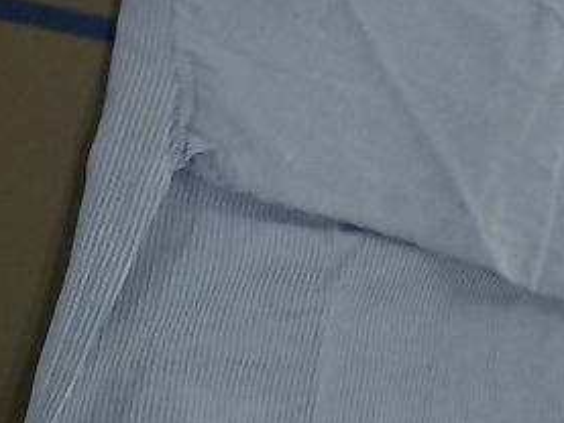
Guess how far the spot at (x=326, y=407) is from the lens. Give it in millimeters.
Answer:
302 millimeters.
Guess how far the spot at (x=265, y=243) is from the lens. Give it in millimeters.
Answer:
302 millimeters.
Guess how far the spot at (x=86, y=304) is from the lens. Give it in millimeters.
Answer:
279 millimeters.
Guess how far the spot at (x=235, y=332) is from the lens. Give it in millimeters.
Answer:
294 millimeters.
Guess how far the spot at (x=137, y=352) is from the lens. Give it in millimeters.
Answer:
282 millimeters.
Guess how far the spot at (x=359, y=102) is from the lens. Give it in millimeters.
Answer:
324 millimeters.
